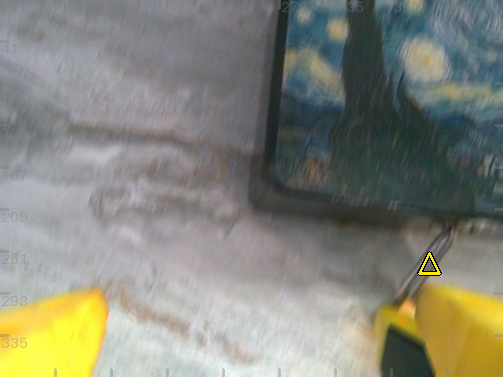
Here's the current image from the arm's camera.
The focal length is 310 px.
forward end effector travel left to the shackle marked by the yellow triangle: 9.4 centimeters
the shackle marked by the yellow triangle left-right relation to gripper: Right
